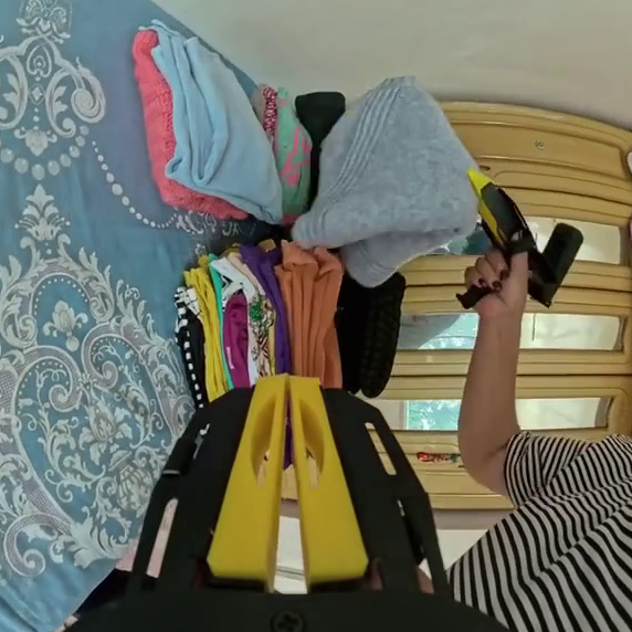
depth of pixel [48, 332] Around 53.7 cm
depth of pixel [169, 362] Around 92.6 cm
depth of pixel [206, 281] Around 97.4 cm
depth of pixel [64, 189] Around 59.5 cm
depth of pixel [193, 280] Around 97.9 cm
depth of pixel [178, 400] Around 93.9 cm
